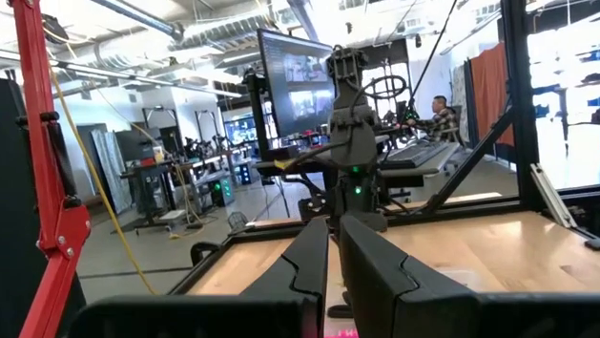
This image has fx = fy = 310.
Operator: How far does the camera sit from pixel (248, 18) in cm?
Robot: The depth is 426 cm.
Operator: Tell me the distance between pixel (164, 49) and pixel (558, 260). Answer in cm.
Robot: That's roughly 504 cm.
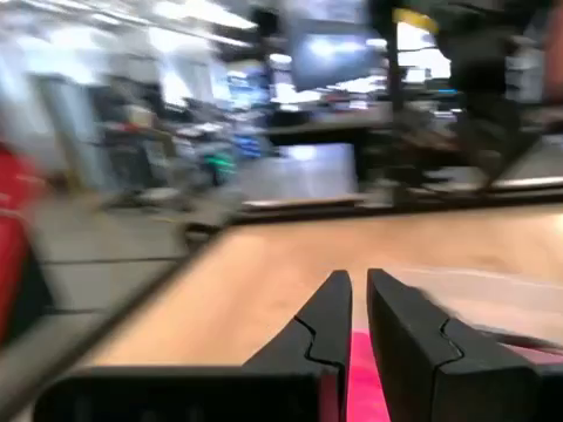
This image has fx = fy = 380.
Operator: How far does the camera sit from pixel (42, 286) in cm?
Robot: The depth is 248 cm.
Operator: Tell me the distance between pixel (42, 286) and pixel (243, 156). Answer in cm.
Robot: That's roughly 306 cm.
